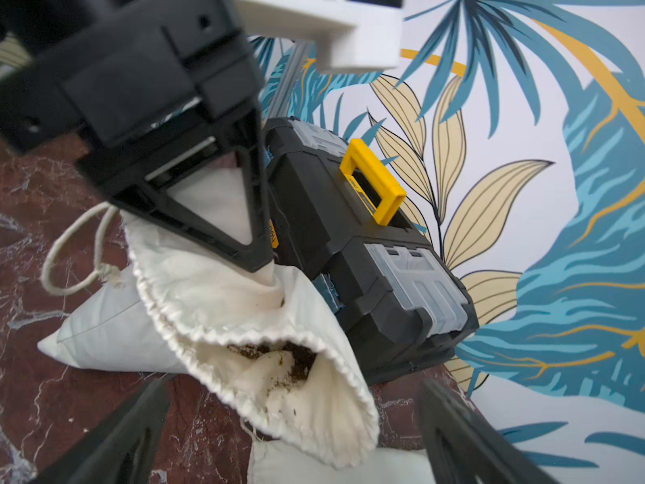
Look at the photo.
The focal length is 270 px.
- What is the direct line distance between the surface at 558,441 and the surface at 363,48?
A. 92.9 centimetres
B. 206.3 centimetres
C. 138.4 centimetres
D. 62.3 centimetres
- D
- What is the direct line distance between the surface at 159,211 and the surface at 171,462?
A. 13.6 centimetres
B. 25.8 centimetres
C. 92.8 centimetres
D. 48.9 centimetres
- B
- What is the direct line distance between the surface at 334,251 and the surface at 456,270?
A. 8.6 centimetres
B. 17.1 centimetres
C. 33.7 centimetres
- C
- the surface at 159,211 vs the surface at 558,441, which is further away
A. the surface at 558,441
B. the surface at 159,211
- A
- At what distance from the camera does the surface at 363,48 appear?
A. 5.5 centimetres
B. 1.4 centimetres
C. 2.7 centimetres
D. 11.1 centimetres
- D
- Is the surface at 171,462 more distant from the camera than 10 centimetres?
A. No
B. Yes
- B
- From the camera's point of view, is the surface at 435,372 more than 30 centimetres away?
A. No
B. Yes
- B
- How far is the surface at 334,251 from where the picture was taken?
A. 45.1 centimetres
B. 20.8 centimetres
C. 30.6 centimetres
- C
